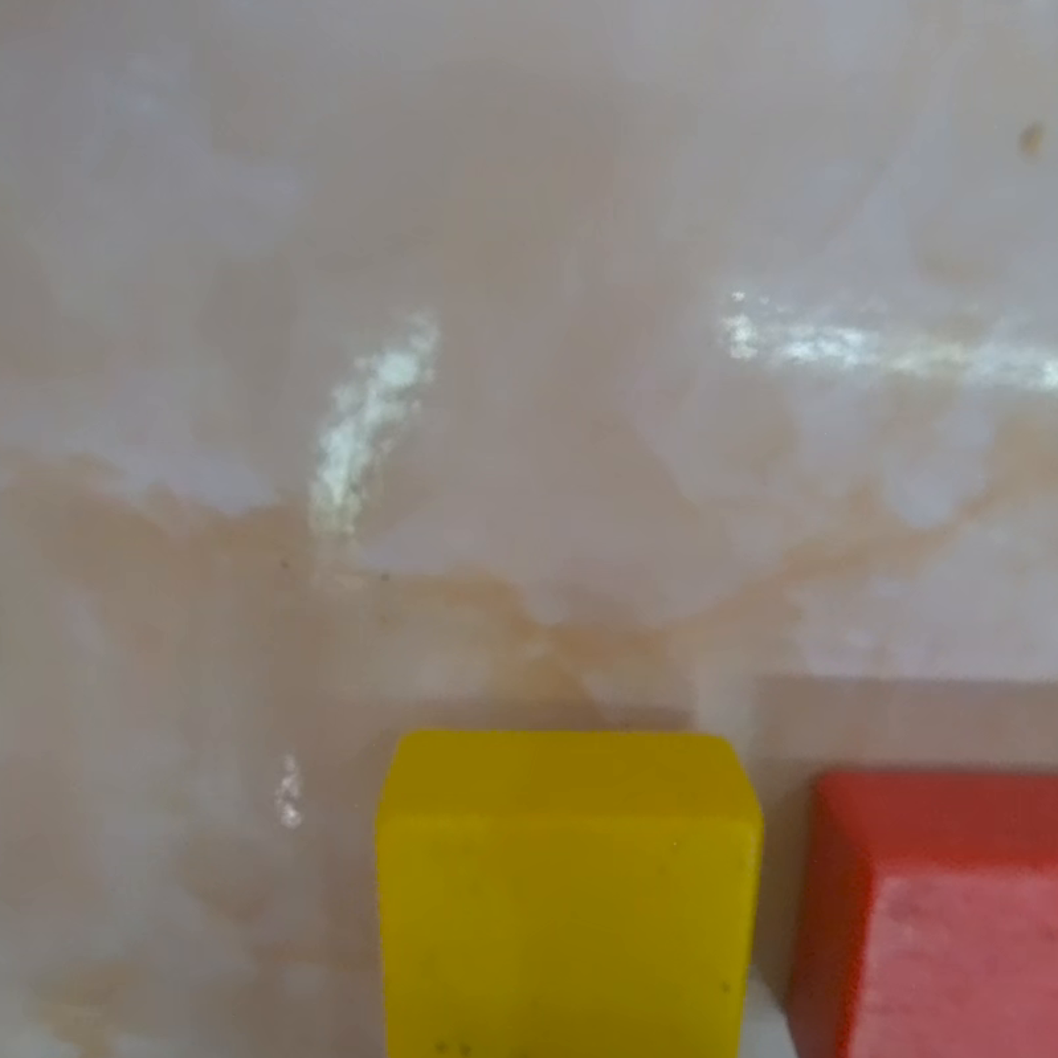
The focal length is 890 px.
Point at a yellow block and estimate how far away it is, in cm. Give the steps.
Position in the image: (566, 849)
Endpoints: (389, 1057), (735, 1057)
Apparent size = 735 − 389 = 346 px
Actual size ≈ 2.9 cm
Depth = focal length × actual size / apparent size = 890 × 2.9 / 346 = 7.5 cm
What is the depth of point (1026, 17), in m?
0.07
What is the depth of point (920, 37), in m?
0.07
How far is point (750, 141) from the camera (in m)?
0.07
